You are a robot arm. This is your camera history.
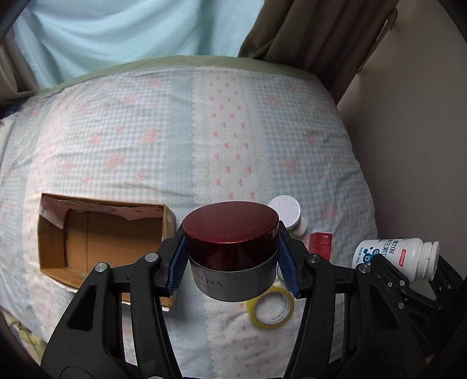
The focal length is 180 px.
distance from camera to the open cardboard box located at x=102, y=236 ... 0.316m
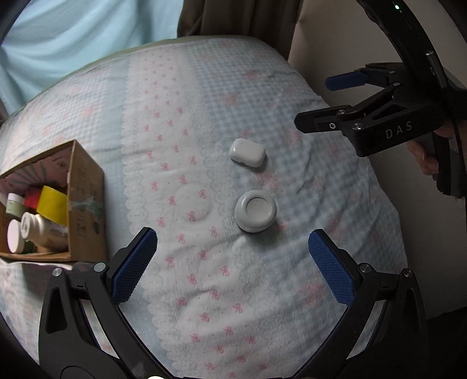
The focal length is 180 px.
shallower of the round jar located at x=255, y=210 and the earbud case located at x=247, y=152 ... the round jar
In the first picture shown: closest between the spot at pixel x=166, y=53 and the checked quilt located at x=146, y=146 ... the checked quilt located at x=146, y=146
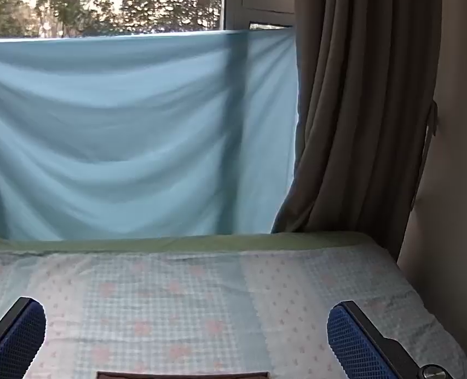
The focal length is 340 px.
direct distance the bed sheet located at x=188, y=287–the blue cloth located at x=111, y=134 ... 0.539m
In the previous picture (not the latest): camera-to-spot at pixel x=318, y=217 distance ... 0.257m
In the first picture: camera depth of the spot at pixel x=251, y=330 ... 0.281m
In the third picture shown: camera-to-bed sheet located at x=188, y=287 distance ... 0.889m
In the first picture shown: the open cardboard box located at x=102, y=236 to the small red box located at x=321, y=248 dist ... 0.496m
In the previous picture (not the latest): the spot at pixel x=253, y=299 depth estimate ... 0.209m
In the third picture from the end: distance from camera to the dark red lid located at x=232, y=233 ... 0.090m
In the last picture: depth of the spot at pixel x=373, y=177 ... 1.111m
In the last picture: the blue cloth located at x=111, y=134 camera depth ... 1.025m
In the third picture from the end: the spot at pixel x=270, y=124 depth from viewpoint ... 0.455m
